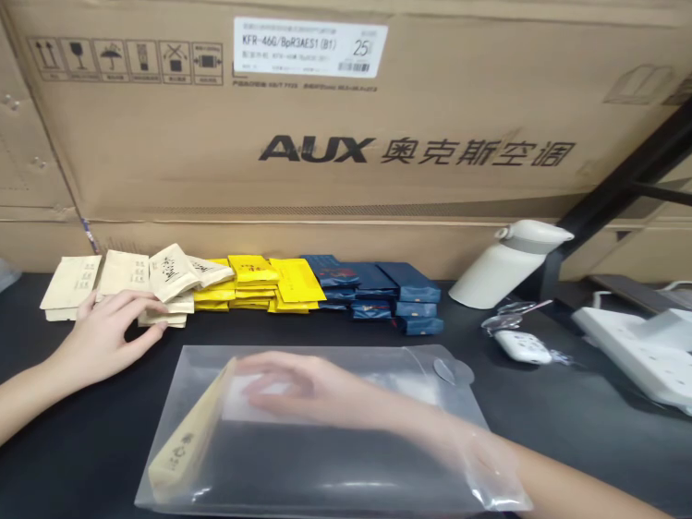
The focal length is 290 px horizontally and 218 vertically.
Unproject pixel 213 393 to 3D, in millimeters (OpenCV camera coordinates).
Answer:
(-107, 150, 212)

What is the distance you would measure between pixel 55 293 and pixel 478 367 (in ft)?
1.787

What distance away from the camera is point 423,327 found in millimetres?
436

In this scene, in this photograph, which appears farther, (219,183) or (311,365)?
(219,183)

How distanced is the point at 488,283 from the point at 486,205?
5.96 inches

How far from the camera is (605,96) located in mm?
445

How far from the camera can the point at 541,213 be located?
1.868 feet

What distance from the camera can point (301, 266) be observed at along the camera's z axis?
16.42 inches

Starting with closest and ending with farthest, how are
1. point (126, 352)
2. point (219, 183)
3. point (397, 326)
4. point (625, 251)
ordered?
point (126, 352)
point (219, 183)
point (397, 326)
point (625, 251)

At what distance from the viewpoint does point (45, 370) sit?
16.9 cm

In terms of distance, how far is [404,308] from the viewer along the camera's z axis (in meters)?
0.437

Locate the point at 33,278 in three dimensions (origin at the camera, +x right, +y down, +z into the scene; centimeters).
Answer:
(-44.9, 3.0, 30.8)

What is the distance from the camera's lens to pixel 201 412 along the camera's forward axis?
192mm

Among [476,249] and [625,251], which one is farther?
[625,251]

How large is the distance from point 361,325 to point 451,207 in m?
0.261

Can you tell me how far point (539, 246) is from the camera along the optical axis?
0.487m

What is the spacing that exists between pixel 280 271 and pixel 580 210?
1.498 feet

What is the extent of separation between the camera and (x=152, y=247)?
1.253ft

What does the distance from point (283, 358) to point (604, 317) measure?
51.4 cm

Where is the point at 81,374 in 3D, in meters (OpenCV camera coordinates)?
(-0.218, 0.128, 0.180)

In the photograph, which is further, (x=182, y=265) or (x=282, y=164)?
(x=282, y=164)

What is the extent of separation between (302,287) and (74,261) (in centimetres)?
33.0

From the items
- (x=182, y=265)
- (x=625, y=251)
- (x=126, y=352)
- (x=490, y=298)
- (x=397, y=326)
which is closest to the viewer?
(x=126, y=352)
